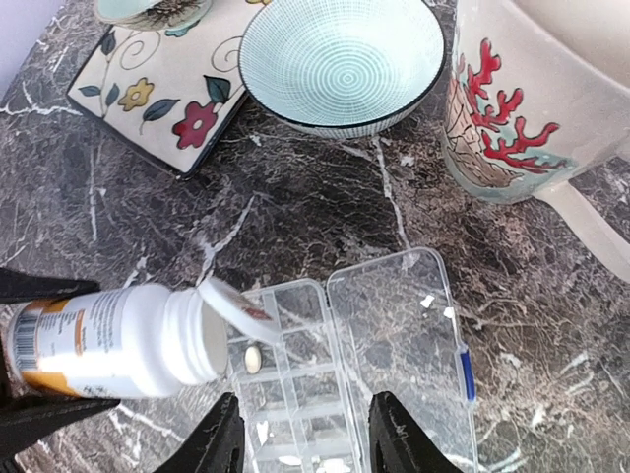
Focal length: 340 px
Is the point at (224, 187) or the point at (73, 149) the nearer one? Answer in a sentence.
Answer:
The point at (224, 187) is closer to the camera.
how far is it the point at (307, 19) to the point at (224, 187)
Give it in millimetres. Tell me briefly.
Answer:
approx 124mm
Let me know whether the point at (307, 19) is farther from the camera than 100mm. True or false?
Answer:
true
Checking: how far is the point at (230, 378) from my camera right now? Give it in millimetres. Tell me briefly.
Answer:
Roughly 199mm from the viewpoint.
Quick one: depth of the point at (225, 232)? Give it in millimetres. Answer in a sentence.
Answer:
Its depth is about 215mm.
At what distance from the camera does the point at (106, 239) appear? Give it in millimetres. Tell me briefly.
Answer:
Around 238mm.
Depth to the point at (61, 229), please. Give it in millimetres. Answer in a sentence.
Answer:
That's 253mm.
